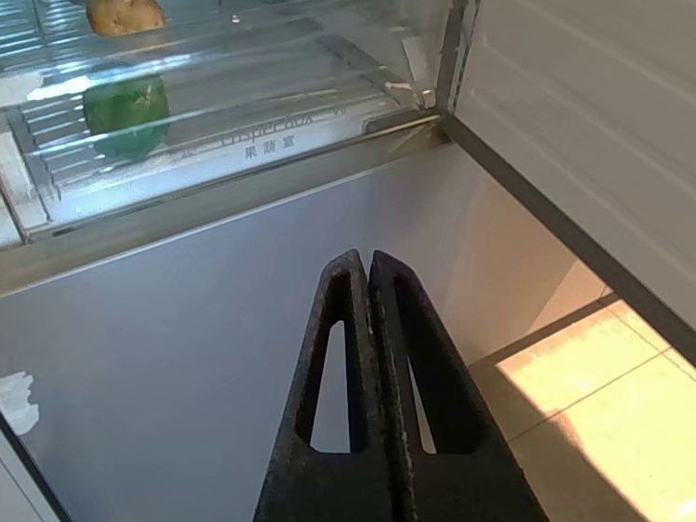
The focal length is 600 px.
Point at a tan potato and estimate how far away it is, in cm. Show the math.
Location: (125, 9)
Endpoints: (86, 15), (158, 2)
Size in pixels = √((158 − 86)² + (15 − 2)²) = 73 px
True size ≈ 6.4 cm
Depth = focal length × true size ÷ size in pixels = 600 × 6.4 ÷ 73 = 52.6 cm
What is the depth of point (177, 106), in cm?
58.9
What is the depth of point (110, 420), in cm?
70.7
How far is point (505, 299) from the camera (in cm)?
109.2
